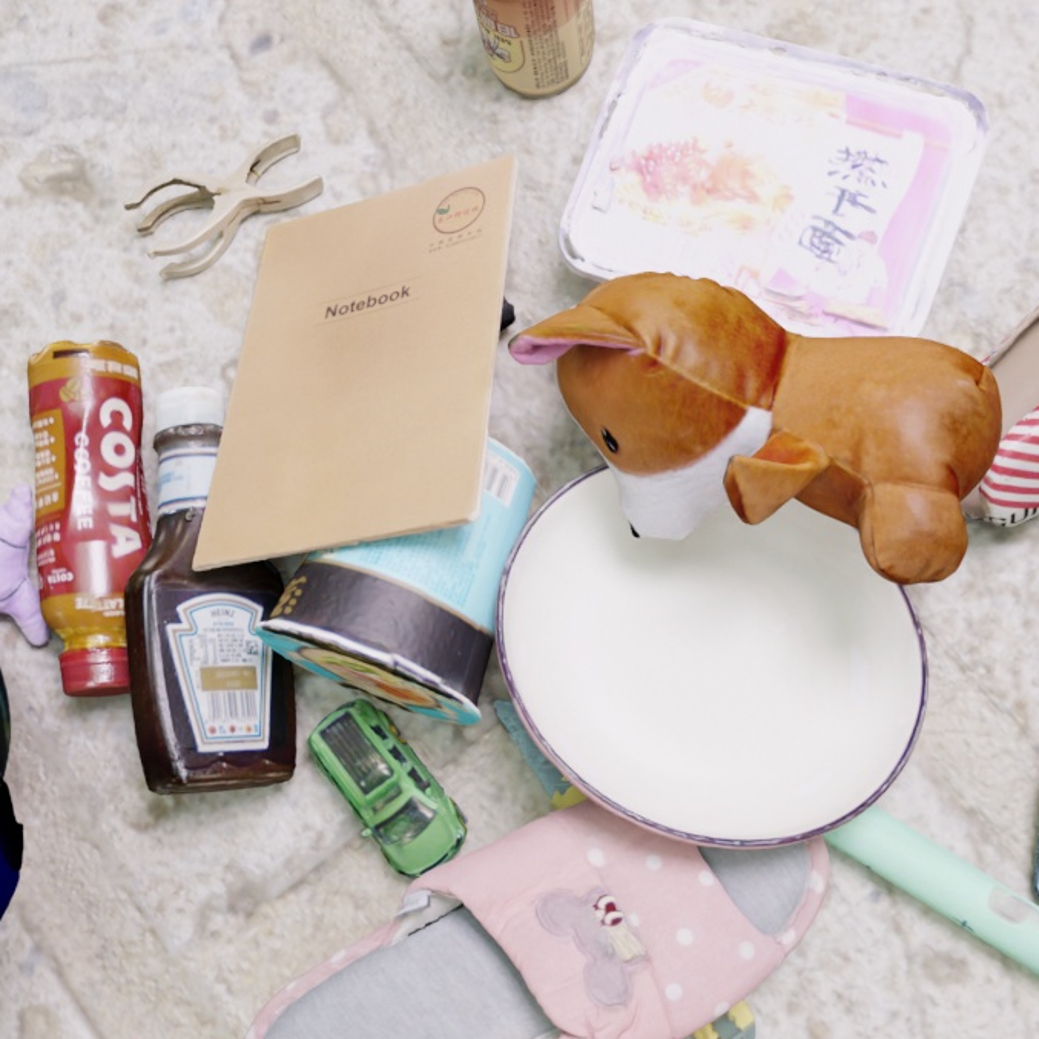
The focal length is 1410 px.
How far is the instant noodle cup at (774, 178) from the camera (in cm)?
67.3
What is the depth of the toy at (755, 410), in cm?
60.6
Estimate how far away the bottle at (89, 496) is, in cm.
70.6
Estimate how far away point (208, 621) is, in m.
0.660
